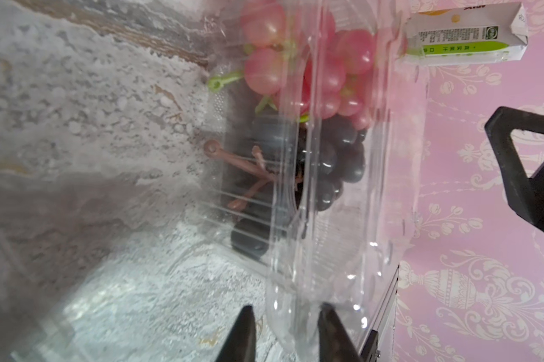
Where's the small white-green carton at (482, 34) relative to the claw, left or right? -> Right.
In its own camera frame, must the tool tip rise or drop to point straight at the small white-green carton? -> Up.
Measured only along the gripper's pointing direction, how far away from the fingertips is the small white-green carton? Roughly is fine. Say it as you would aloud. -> Twenty-five centimetres.
